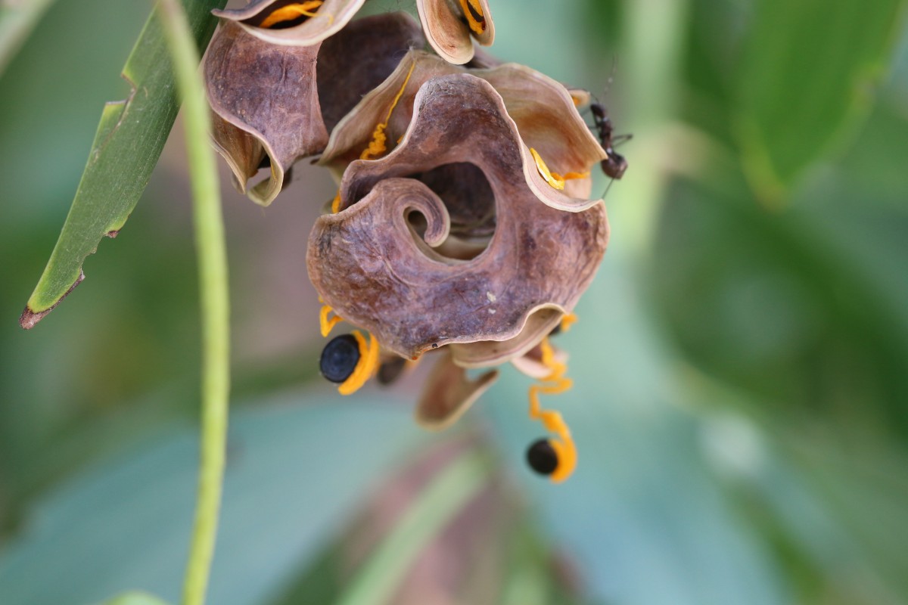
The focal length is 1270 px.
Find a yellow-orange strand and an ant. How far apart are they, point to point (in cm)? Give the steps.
Yellow-orange strand: at (553, 417), depth: about 11.9 cm
Ant: at (607, 141), depth: about 12.9 cm
Difference in the image plane: about 2.8 cm
Depth difference = 12.9 - 11.9 = 1.0 cm
Total distance = sqrt(difference in the image plane^2 + depth difference^2) = sqrt(2.8^2 + 1.0^2) = 3.0 cm
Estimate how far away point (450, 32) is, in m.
0.102
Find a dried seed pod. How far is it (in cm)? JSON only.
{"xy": [437, 283], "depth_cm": 10.6}
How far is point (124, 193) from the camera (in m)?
0.104
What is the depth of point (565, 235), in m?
0.109
